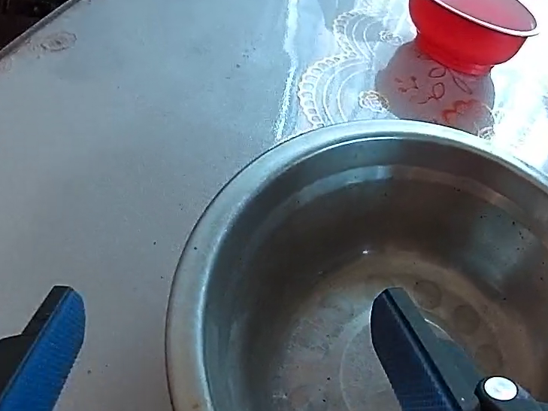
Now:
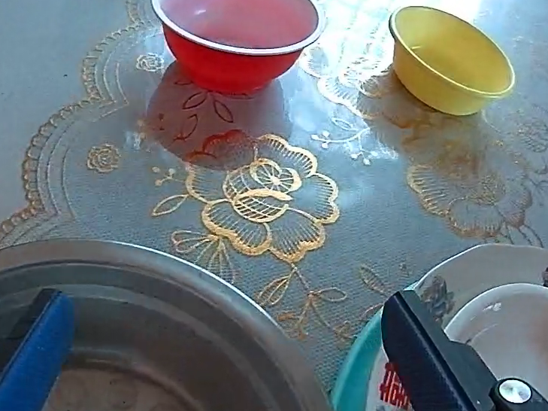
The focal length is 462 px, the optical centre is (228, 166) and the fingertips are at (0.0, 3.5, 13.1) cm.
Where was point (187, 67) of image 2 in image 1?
[431, 41]
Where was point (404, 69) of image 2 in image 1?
out of view
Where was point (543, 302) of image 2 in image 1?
out of view
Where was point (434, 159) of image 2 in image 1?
out of view
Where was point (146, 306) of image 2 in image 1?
[473, 193]
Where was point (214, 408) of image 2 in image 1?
[513, 306]
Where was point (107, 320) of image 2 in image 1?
[423, 214]
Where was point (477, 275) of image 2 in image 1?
out of view
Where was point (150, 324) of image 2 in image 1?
[468, 218]
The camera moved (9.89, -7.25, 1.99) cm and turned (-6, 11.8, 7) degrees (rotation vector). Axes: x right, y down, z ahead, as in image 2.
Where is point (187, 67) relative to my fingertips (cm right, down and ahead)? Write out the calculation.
In image 1: (431, 41)
Lens distortion: too large to triangulate
Estimated depth ≈ 29.5 cm
Right of the camera = (x − centre x) × depth ÷ focal length = (187 − 228) × 29.5 ÷ 462 = -2.6 cm
Down from the camera = (y − centre y) × depth ÷ focal length = (67 − 166) × 29.5 ÷ 462 = -6.3 cm
From the fingertips = (right, down, depth) − fingertips = (-2.6, -6.3, 29.5) − (0.0, 3.5, 13.1) = (-2.6, -9.8, 16.4) cm
Between the fingers? no
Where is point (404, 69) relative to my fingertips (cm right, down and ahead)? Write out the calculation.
In image 1: out of view, so can't triangulate
Estimated depth ≈ 32.8 cm
Right of the camera ≈ 13.4 cm
Down from the camera ≈ -7.4 cm
From the fingertips = (right, down, depth) − fingertips = (13.4, -7.4, 32.8) − (0.0, 3.5, 13.1) = (13.4, -10.9, 19.7) cm
Between the fingers? no
